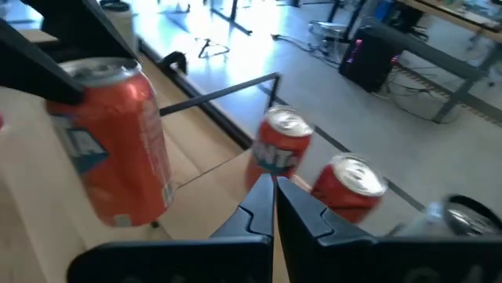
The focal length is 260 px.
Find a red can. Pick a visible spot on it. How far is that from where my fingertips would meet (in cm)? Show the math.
Where the fingertips would meet: at (280, 185), depth ≈ 10.9 cm
Red can: at (108, 128), depth ≈ 14.9 cm
Forward = object depth - fingertip depth = 14.9 - 10.9 = 4.0 cm
Right of the fingertips ≈ -9.7 cm
Down from the fingertips ≈ -2.7 cm
Distance = √(forward² + right² + down²) = √(4.0² + (-9.7)² + (-2.7)²) = 10.8 cm
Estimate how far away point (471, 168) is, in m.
2.166
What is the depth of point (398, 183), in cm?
183.3
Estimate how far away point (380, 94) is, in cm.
278.0
